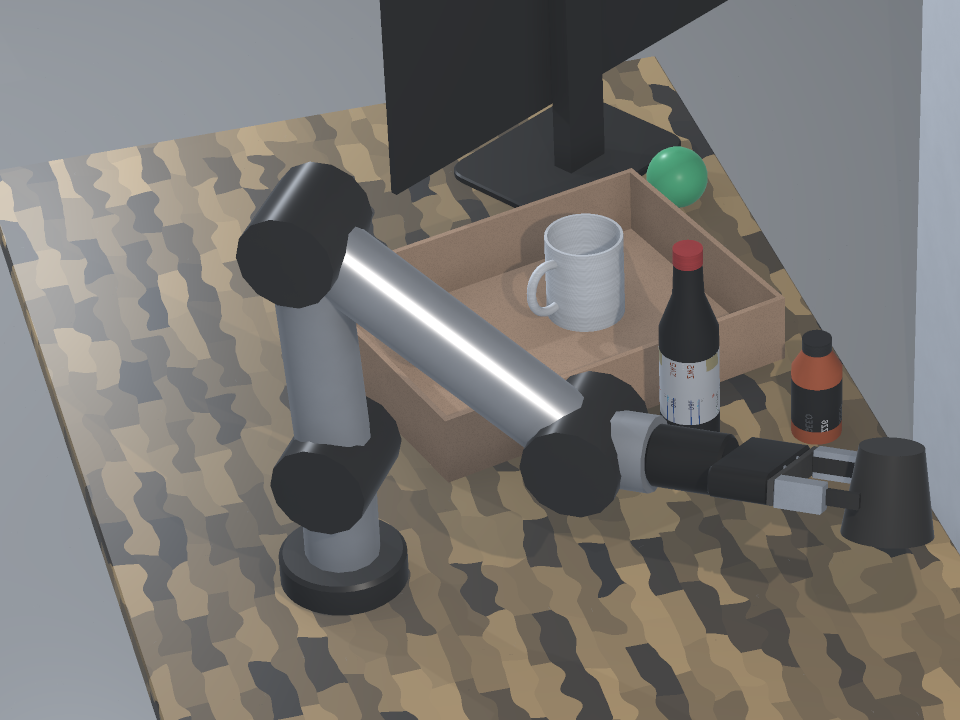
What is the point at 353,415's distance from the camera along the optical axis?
3949 millimetres

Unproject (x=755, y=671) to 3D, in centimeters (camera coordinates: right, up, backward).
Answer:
(25.7, -29.1, -394.6)

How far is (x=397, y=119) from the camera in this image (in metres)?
4.443

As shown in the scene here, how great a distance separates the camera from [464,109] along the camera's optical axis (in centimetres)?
452.0

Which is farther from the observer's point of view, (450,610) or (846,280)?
(846,280)

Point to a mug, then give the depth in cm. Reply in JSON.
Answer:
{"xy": [581, 273], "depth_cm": 437.5}

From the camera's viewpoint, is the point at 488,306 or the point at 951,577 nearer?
the point at 951,577

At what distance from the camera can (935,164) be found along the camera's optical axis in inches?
197.61

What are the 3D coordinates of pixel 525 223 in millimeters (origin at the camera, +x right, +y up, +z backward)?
(48, 145, -4495)

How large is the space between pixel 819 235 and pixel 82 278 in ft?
5.113

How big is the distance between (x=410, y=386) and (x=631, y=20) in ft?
2.154

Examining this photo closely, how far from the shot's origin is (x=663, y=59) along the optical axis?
20.418 feet

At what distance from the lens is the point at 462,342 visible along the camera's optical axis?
12.678ft

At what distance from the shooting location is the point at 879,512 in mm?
3778

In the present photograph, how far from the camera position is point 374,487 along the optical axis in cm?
398.1

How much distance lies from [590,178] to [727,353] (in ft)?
1.323

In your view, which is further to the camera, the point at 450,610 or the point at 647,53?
the point at 647,53

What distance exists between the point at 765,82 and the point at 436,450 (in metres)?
2.060

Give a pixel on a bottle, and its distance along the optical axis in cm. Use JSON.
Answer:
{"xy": [816, 390], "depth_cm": 420.1}
